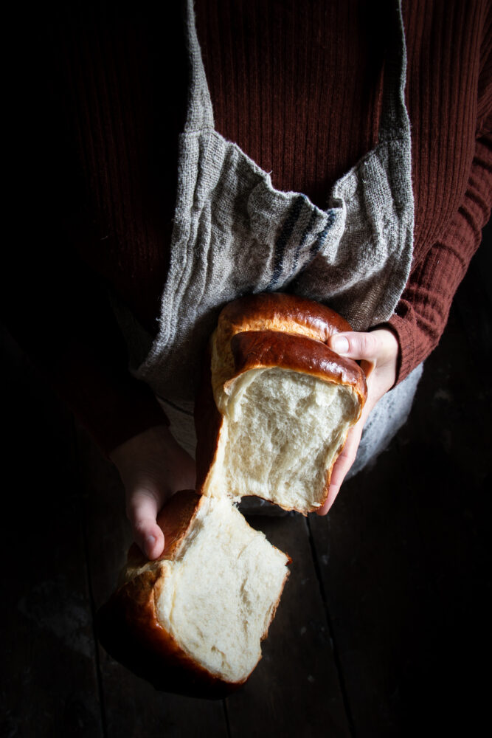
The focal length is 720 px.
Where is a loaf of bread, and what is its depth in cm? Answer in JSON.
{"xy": [236, 459], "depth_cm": 57.1}
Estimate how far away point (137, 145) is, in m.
0.469
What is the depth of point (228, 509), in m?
0.586
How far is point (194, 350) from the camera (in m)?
0.583
